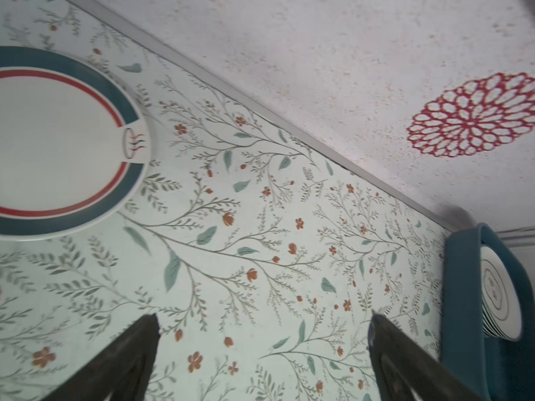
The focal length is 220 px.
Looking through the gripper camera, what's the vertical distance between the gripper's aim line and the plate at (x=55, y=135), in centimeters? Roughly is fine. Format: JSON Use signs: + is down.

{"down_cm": -4}

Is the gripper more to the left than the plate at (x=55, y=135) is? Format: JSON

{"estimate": false}

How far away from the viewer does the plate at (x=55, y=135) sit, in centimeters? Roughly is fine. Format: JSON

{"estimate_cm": 22}

